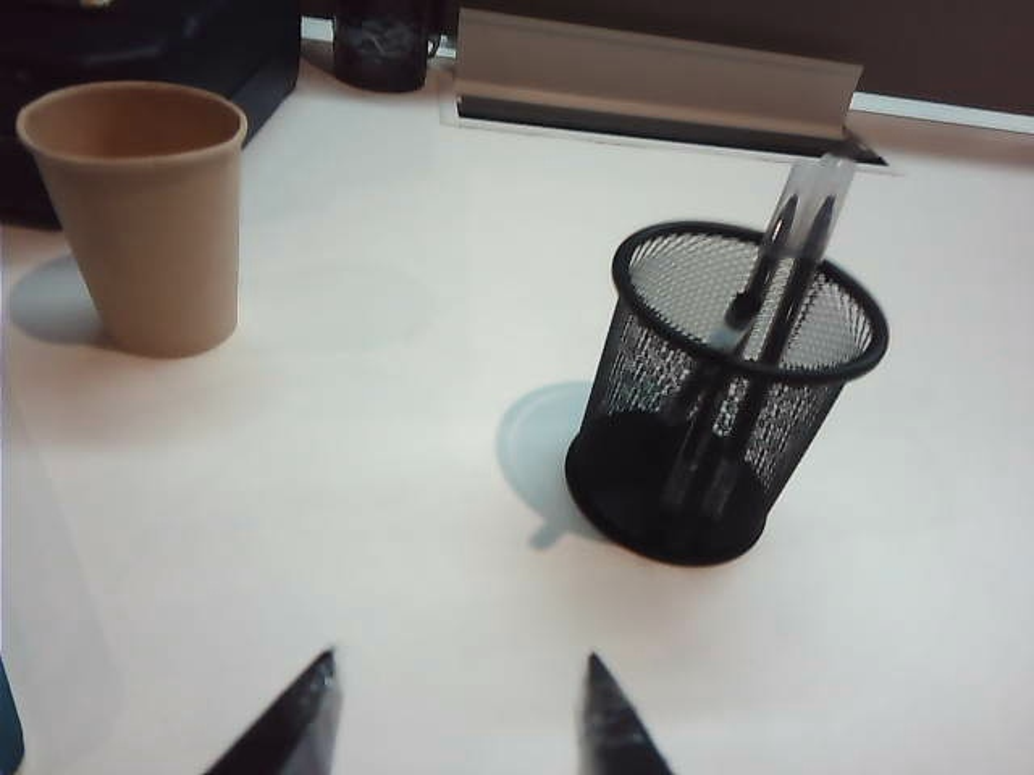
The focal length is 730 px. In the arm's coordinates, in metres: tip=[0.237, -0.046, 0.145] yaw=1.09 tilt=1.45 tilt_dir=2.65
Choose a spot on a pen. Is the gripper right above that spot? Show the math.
Pen: pixel (800, 278)
Where the gripper would land: below the picture
Error right in the picture ≈ 0.105 m
Error up in the picture ≈ 0.179 m
Picture right, in the arm's axes = (cos(yaw), sin(yaw)) = (cos(1.09), sin(1.09)) = (0.462, 0.887)
Picture up, in the arm's axes = (-sin(yaw), cos(yaw)) = (-0.887, 0.462)
Move = error right * picture right + error up * picture up = 0.105 * (0.462, 0.887) + 0.179 * (-0.887, 0.462) = (-0.110, 0.176) m
Goal = tip + move = (0.237, -0.046) + (-0.110, 0.176) = (0.127, 0.130) m
Distance to move = sqrt((-0.110)^2 + 0.176^2) = 0.208 m
Lined up (within 0.02 m)? 0.208 >= 0.02, so no
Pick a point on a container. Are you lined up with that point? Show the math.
Container: pixel (727, 396)
Where the gripper would land: below the picture
Error right in the picture ≈ 0.072 m
Error up in the picture ≈ 0.123 m
Picture right, in the arm's axes = (cos(yaw), sin(yaw)) = (cos(1.09), sin(1.09)) = (0.462, 0.887)
Picture up, in the arm's axes = (-sin(yaw), cos(yaw)) = (-0.887, 0.462)
Move = error right * picture right + error up * picture up = 0.072 * (0.462, 0.887) + 0.123 * (-0.887, 0.462) = (-0.076, 0.121) m
Goal = tip + move = (0.237, -0.046) + (-0.076, 0.121) = (0.161, 0.075) m
Distance to move = sqrt((-0.076)^2 + 0.121^2) = 0.143 m
Lined up (within 0.02 m)? 0.143 >= 0.02, so no
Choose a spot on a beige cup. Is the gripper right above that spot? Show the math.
Beige cup: pixel (138, 212)
Where the gripper would land: below the picture
Error right in the picture ≈ -0.129 m
Error up in the picture ≈ 0.192 m
Picture right, in the arm's axes = (cos(yaw), sin(yaw)) = (cos(1.09), sin(1.09)) = (0.462, 0.887)
Picture up, in the arm's axes = (-sin(yaw), cos(yaw)) = (-0.887, 0.462)
Move = error right * picture right + error up * picture up = -0.129 * (0.462, 0.887) + 0.192 * (-0.887, 0.462) = (-0.230, -0.026) m
Goal = tip + move = (0.237, -0.046) + (-0.230, -0.026) = (0.007, -0.072) m
Distance to move = sqrt((-0.230)^2 + (-0.026)^2) = 0.231 m
Lined up (within 0.02 m)? 0.231 >= 0.02, so no
